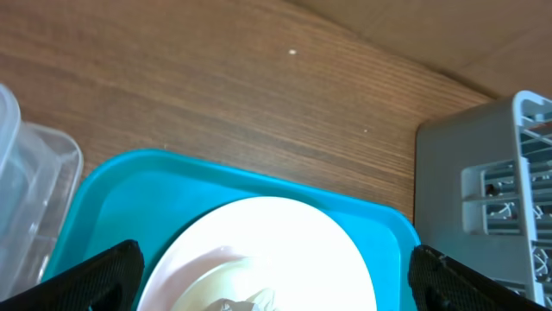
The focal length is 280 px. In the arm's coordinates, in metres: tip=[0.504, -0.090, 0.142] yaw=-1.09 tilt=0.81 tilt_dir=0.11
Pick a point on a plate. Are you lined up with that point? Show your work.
Plate: at (271, 228)
Going straight down, the gripper lands at: (213, 245)
Offset right in the picture ~ 0.045 m
Offset up in the picture ~ 0.013 m
Picture right, in the arm's axes = (cos(yaw), sin(yaw)) = (cos(-1.09), sin(-1.09)) = (0.462, -0.887)
Picture up, in the arm's axes = (-sin(yaw), cos(yaw)) = (0.887, 0.462)
Move = offset right * picture right + offset up * picture up = 0.045 * (0.462, -0.887) + 0.013 * (0.887, 0.462) = (0.032, -0.034) m
Goal = tip + move = (0.504, -0.090) + (0.032, -0.034) = (0.536, -0.124) m
Distance to move = sqrt(0.032**2 + (-0.034)**2) = 0.047 m
Lined up (within 0.02 m)? 0.047 >= 0.02, so no
